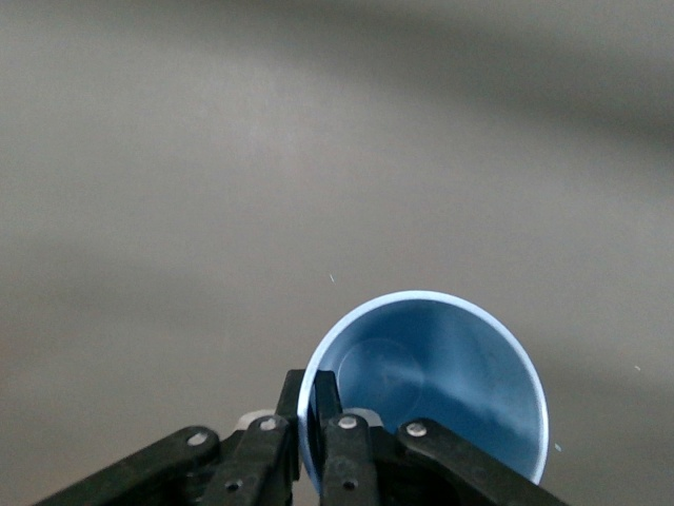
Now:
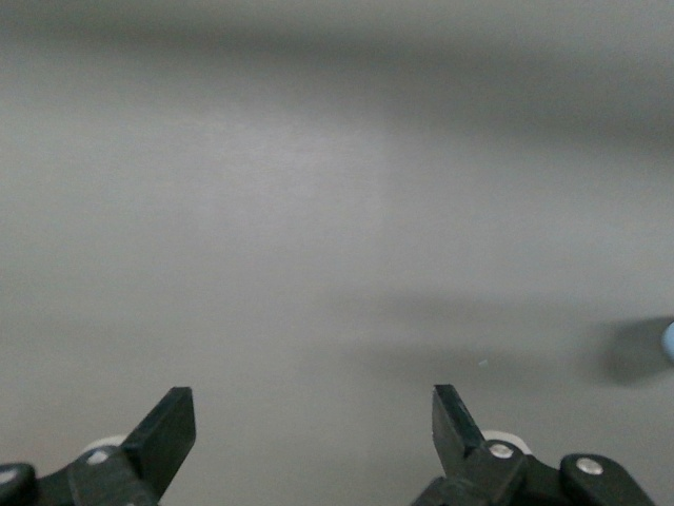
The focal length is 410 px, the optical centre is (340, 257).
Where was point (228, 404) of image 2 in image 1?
[124, 288]
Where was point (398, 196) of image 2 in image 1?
[279, 125]
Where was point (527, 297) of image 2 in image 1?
[379, 226]
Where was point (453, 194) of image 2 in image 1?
[325, 129]
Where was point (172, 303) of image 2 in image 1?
[86, 196]
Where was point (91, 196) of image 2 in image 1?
[25, 95]
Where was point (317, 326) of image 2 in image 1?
[203, 229]
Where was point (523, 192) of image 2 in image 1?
[384, 134]
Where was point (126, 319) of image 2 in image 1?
[48, 206]
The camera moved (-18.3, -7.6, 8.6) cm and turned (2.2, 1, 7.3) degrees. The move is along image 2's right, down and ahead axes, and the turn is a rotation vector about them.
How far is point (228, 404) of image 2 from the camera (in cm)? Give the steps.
Match in image 1: (124, 288)
Lens distortion: small
Corrected for the turn = (124, 288) rotated by (-2.2, -1, -7.3) degrees = (120, 332)
Parallax in x = 120 - 228 = -108 px
Pixels from centre = 120 - 340 = -220 px
Depth = (focal length * move right - pixels from centre * move ahead) / parallax = (410 * (-18.3) - (-220) * 8.6) / (-108) = (-7503 - (-1892)) / (-108) = -5611 / (-108) = 52.0 cm
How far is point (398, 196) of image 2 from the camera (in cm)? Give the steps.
Match in image 1: (279, 125)
Lens distortion: small
Corrected for the turn = (279, 125) rotated by (-2.2, -1, -7.3) degrees = (257, 151)
Parallax in x = 257 - 398 = -141 px
Pixels from centre = 257 - 340 = -83 px
Depth = (focal length * move right - pixels from centre * move ahead) / parallax = (410 * (-18.3) - (-83) * 8.6) / (-141) = (-7503 - (-713.8)) / (-141) = -6789.2 / (-141) = 48.2 cm
